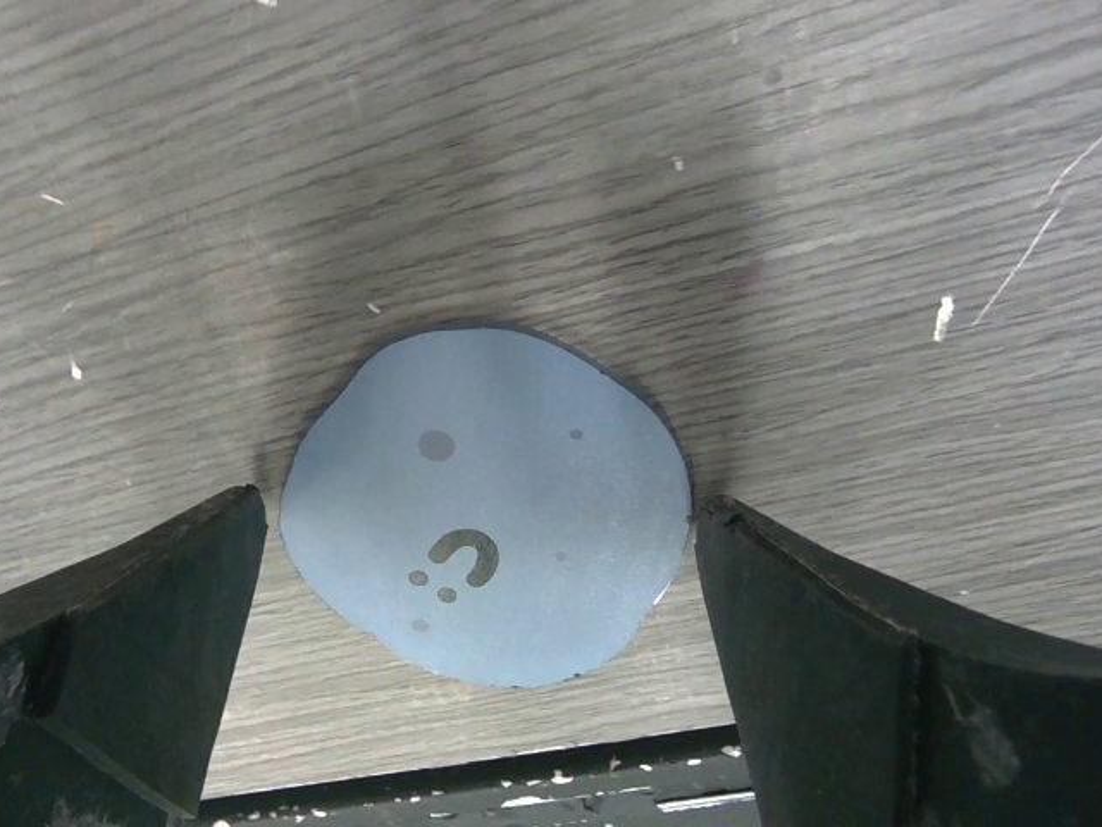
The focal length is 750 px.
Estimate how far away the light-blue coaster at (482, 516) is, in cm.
16.2
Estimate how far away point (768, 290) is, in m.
0.13
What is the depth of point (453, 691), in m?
0.18
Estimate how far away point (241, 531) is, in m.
0.14
